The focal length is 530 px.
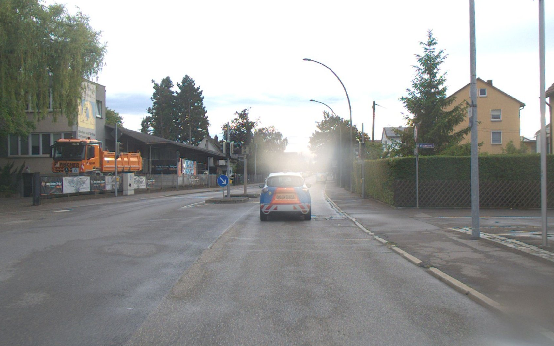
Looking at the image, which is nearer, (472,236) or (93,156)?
(472,236)

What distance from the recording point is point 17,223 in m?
15.5

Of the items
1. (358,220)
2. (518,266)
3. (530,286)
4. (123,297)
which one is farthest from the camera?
(358,220)

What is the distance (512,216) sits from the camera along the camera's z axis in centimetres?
1683

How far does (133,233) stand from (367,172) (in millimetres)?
19883

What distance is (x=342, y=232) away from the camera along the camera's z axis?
44.3ft

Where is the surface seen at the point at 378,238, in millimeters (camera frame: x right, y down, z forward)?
(2377, 1477, 12412)

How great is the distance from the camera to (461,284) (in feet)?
23.7

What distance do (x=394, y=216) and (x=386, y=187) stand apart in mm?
6460

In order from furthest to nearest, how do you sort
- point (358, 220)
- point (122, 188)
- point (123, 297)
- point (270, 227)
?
1. point (122, 188)
2. point (358, 220)
3. point (270, 227)
4. point (123, 297)

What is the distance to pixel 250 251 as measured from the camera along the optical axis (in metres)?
10.3

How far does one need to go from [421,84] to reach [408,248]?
934 inches

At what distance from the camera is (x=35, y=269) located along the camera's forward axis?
26.5 ft

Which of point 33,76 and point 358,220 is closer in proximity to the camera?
point 358,220

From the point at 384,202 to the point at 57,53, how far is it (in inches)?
676

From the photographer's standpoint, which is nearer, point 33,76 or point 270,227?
point 270,227

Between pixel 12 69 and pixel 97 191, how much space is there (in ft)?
27.2

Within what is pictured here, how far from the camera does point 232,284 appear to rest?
7252 mm

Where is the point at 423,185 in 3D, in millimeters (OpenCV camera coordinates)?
(5870, 466, 21112)

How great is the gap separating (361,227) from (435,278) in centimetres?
702

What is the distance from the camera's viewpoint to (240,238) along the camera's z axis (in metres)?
12.2

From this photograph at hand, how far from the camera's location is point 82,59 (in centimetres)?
2514

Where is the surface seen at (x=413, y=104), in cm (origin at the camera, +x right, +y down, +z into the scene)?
(808, -383, 3126)
